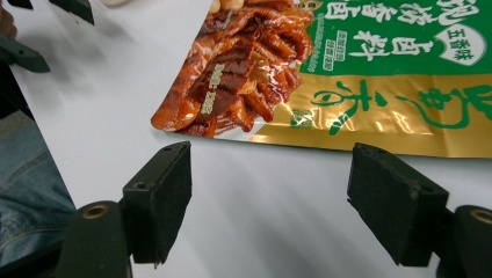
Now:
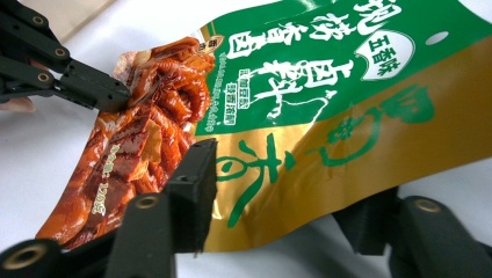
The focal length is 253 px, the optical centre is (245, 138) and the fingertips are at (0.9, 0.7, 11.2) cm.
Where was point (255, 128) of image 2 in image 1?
[350, 74]
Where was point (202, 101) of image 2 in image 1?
[305, 47]
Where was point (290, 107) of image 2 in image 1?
[379, 65]
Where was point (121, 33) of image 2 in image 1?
out of view
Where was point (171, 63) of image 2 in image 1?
[269, 10]
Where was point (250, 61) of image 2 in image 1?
[345, 25]
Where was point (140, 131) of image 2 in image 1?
[246, 58]
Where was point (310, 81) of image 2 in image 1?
[396, 50]
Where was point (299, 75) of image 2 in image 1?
[387, 45]
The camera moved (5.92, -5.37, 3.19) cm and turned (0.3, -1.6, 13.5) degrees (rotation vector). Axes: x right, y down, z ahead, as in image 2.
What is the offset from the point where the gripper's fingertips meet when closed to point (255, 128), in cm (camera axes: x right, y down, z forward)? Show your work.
Same point in image 1: (350, 74)
Lens distortion: small
Without the rotation = (350, 74) rotated by (-0.3, 1.6, -13.5) degrees = (340, 51)
Disparity in x = 340 - 255 = 85 px
Pixels from centre = 340 - 245 = 95 px
Depth = (focal length * move right - pixels from centre * move ahead) / disparity = (253 * 5.92 - 95 * 3.19) / 85 = (1497.76 - 303.05) / 85 = 1194.71 / 85 = 14.1 cm
Right of the camera = (x - centre x) * depth / focal length = (255 - 245) * 14.1 / 253 = 0.6 cm
Down from the camera = (y - centre y) * depth / focal length = (128 - 138) * 14.1 / 253 = -0.6 cm
From the fingertips = (right, down, depth) - fingertips = (0.6, -0.6, 14.1) - (0.9, 0.7, 11.2) = (-0.3, -1.3, 2.9) cm
Between the fingers? no
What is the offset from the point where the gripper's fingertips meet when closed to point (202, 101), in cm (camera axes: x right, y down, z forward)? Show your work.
Same point in image 1: (305, 47)
Lens distortion: small
Without the rotation = (305, 47) rotated by (-0.3, 1.6, -13.5) degrees = (289, 36)
Disparity in x = 289 - 202 = 87 px
Pixels from centre = 289 - 245 = 44 px
Depth = (focal length * move right - pixels from centre * move ahead) / disparity = (253 * 5.92 - 44 * 3.19) / 87 = (1497.76 - 140.36) / 87 = 1357.4 / 87 = 15.6 cm
Right of the camera = (x - centre x) * depth / focal length = (202 - 245) * 15.6 / 253 = -2.7 cm
Down from the camera = (y - centre y) * depth / focal length = (101 - 138) * 15.6 / 253 = -2.3 cm
From the fingertips = (right, down, depth) - fingertips = (-2.7, -2.3, 15.6) - (0.9, 0.7, 11.2) = (-3.6, -3.0, 4.4) cm
Between the fingers? no
